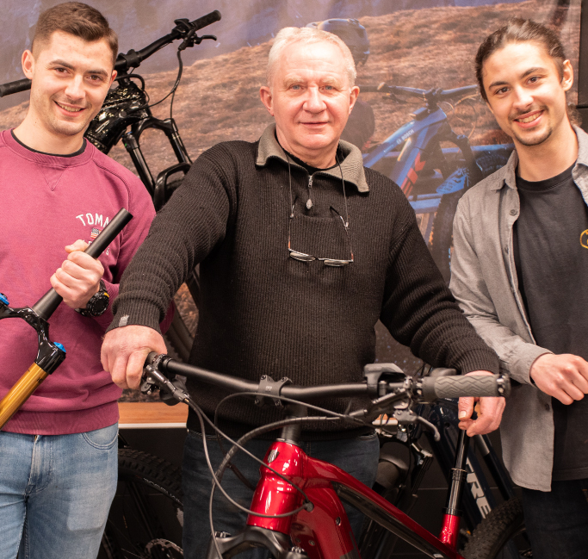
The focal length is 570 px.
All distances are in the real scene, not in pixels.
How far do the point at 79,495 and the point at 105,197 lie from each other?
78 cm

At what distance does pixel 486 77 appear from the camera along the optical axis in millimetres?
1692

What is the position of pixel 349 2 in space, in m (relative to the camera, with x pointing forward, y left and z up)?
(2.67, -0.26, 1.30)

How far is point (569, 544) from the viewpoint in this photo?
63.0 inches

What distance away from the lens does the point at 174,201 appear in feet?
4.50

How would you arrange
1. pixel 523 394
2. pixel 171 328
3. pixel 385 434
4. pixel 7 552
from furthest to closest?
1. pixel 171 328
2. pixel 385 434
3. pixel 523 394
4. pixel 7 552

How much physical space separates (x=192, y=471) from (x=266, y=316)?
0.47 meters

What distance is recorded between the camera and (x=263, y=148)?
159cm

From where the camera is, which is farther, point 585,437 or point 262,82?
point 262,82

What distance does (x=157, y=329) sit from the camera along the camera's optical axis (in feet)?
3.32

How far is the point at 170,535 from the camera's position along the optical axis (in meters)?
2.36

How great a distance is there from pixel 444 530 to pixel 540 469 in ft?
1.48

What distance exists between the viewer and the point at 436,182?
2.70 meters

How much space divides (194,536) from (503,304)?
1073 mm

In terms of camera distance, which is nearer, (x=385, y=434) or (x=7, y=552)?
(x=7, y=552)

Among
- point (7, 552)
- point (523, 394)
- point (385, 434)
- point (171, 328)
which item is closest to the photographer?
point (7, 552)

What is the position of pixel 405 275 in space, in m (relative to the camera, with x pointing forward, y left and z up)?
(1.63, -0.32, 0.01)

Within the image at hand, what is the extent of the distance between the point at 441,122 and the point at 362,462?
5.79 feet

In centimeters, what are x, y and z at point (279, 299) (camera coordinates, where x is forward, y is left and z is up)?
(147, 4, -5)

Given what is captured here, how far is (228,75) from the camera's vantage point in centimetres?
266

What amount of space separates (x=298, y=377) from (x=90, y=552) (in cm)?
71

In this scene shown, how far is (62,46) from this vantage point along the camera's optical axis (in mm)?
1508

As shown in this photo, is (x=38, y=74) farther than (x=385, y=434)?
No
